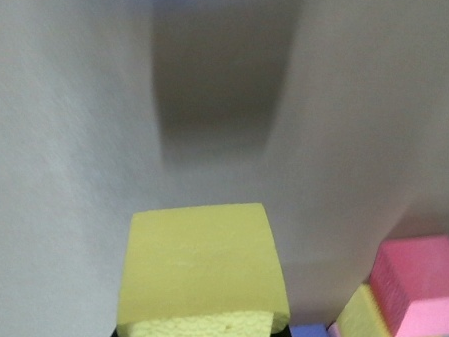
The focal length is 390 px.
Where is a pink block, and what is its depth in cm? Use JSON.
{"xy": [427, 292], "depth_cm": 29.3}
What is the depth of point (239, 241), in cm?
14.8
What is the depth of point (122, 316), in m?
0.122
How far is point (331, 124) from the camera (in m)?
0.234
